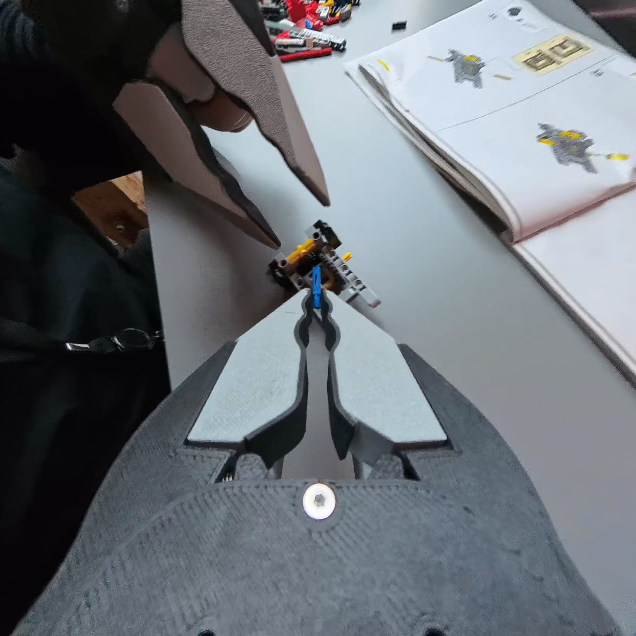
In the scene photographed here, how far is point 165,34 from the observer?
0.414 ft

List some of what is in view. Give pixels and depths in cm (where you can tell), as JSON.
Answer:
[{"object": "small blue pin", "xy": [316, 286]}, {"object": "open instruction booklet", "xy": [516, 113], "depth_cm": 23.5}]

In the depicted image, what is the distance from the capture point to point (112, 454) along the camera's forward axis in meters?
0.207

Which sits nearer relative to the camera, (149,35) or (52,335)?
(149,35)

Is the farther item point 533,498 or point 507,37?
point 507,37

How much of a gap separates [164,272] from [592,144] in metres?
0.366

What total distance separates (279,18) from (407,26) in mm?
157

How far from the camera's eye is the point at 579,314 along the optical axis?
0.576ft

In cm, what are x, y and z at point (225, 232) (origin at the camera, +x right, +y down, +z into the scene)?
(-8.4, -7.8, 24.2)

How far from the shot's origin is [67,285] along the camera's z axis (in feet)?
0.735

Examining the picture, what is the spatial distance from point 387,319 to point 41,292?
0.869ft

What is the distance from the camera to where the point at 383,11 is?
1.035 feet

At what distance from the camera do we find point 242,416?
0.070 m

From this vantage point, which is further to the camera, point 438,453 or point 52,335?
point 52,335

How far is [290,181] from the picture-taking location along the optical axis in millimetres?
252

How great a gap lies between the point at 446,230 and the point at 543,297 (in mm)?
83

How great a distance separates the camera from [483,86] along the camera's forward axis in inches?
9.97

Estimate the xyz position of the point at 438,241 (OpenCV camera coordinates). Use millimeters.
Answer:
(95, -60, 211)
